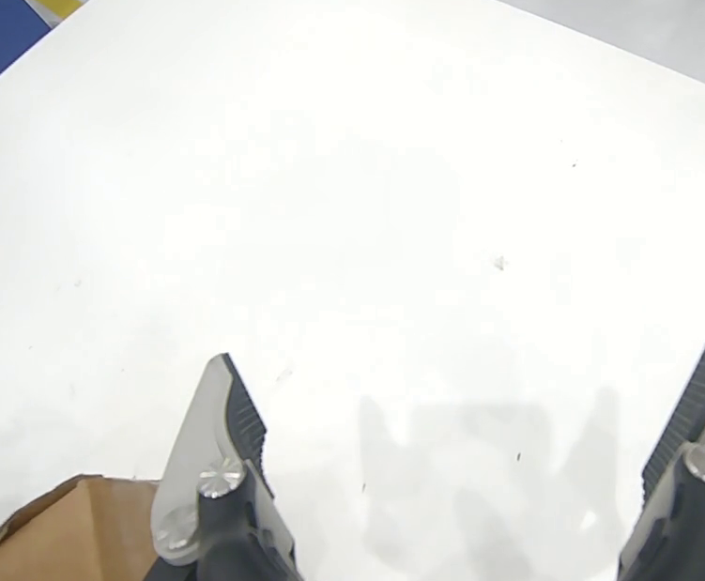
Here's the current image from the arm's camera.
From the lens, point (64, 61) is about 47.3 centimeters away.
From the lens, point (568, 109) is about 27.9 centimeters away.
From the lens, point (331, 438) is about 23.4 centimeters away.
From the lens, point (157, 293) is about 31.2 centimeters away.
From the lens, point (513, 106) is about 29.3 centimeters away.
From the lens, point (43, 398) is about 30.3 centimeters away.
